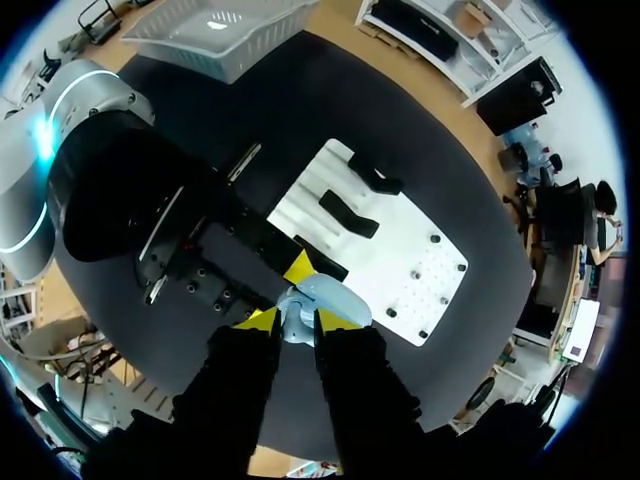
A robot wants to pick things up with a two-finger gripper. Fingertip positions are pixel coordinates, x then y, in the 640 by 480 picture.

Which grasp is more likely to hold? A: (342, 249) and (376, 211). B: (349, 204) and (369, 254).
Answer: A

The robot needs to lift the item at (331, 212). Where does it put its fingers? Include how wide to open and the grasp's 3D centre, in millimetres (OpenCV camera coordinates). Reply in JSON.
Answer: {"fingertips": [[332, 230], [353, 201]], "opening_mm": 43, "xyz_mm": [42, -20, 242]}

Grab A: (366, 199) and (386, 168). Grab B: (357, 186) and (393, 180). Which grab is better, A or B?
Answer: A

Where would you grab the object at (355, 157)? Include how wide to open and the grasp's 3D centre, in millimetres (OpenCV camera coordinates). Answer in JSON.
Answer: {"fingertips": [[361, 191], [376, 166]], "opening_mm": 42, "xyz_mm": [77, -68, 247]}

